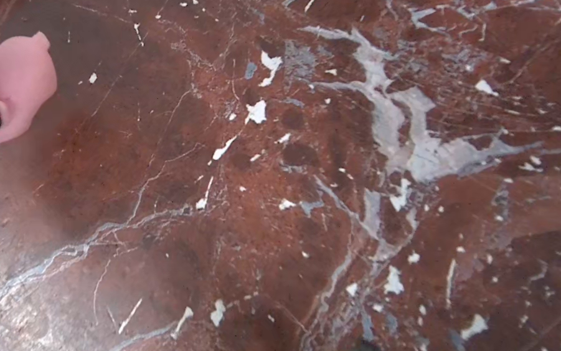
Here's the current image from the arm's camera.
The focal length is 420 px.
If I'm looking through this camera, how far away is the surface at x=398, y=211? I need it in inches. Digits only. 7
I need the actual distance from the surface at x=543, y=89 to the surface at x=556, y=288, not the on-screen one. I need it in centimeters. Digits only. 7
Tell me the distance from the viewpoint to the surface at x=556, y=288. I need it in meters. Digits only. 0.19
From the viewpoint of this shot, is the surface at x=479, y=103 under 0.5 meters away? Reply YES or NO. YES
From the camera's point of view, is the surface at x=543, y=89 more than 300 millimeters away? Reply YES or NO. NO
